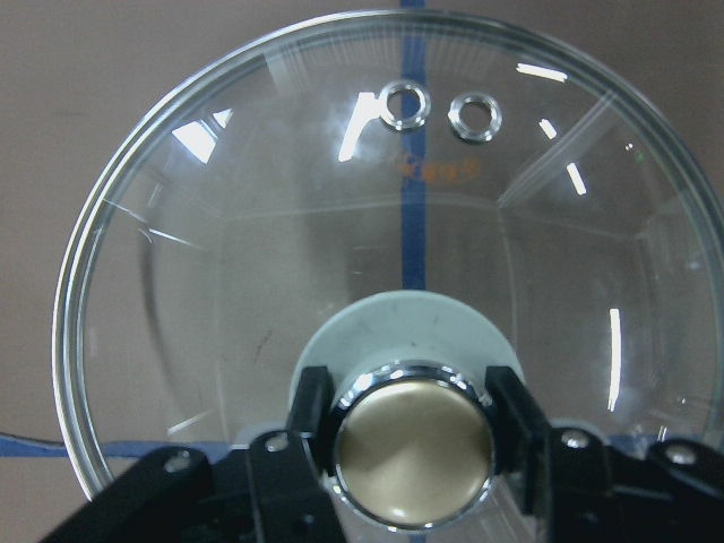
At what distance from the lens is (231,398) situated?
0.770 ft

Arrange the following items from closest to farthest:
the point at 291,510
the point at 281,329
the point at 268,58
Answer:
the point at 291,510
the point at 268,58
the point at 281,329

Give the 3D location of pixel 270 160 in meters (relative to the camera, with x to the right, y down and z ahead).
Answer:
(-0.041, -0.045, 0.215)

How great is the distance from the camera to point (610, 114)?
209 millimetres

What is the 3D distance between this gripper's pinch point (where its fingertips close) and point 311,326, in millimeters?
79

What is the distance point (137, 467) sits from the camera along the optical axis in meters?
0.102

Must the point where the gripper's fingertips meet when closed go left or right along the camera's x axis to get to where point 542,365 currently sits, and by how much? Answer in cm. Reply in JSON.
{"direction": "right", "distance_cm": 6.3}

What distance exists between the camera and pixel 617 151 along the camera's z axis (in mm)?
212

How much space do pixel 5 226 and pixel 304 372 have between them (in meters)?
0.160

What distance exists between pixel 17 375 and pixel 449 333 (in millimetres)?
200

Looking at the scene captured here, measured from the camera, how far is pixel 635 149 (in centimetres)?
21.2

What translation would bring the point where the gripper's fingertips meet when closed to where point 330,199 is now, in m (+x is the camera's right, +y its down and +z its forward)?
(-0.028, -0.067, 0.058)

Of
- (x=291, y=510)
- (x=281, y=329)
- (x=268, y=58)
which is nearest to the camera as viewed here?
(x=291, y=510)

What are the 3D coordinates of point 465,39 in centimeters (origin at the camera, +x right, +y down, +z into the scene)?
(3.6, -8.8, 20.2)

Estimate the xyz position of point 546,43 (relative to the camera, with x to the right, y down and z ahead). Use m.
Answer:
(0.064, -0.082, 0.192)

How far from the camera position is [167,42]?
20.5 centimetres

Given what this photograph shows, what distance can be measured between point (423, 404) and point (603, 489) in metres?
0.050

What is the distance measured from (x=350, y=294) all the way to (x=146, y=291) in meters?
0.088

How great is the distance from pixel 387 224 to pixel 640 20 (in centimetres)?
12.4

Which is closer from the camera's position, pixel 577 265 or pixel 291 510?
pixel 291 510

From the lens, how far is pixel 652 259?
221 millimetres

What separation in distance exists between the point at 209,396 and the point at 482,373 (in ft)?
0.444

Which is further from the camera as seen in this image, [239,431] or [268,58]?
[239,431]

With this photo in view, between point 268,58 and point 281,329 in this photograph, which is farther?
point 281,329

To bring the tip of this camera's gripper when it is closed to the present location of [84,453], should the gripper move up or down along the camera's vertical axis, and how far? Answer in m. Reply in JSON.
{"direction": "down", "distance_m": 0.027}

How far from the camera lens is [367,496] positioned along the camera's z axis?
13.1cm

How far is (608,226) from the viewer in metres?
0.218
